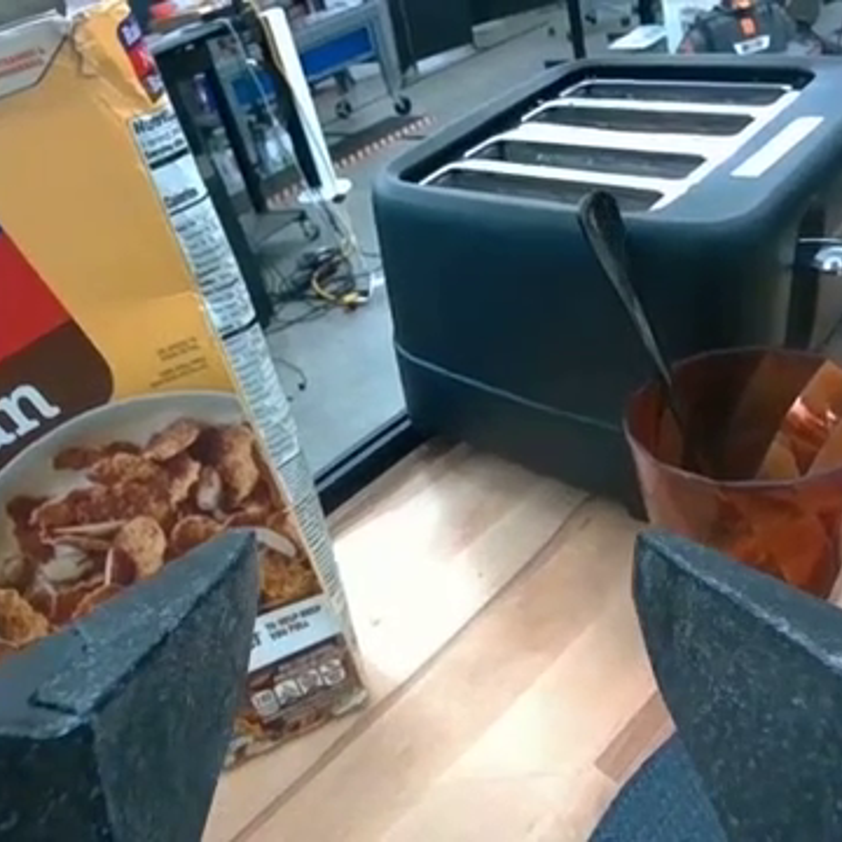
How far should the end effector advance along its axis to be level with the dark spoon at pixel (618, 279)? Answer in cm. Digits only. 21.3
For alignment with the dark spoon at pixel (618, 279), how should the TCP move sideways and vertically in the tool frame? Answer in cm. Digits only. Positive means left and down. -8.6, -0.7
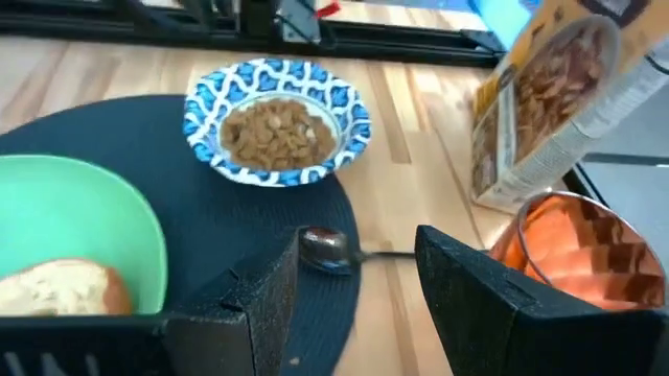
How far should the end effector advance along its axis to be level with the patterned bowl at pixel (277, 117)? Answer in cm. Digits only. 28.8
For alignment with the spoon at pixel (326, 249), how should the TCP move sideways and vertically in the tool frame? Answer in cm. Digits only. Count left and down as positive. 1.5, 9.4
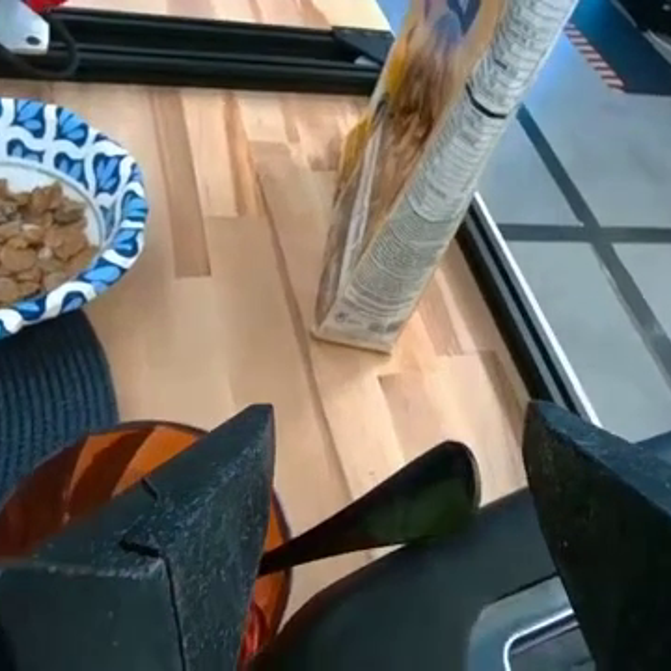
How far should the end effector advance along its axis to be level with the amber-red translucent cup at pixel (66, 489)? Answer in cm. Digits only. 6.3
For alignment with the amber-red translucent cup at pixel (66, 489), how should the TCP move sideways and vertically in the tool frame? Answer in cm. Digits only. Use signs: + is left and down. 10.0, 5.7
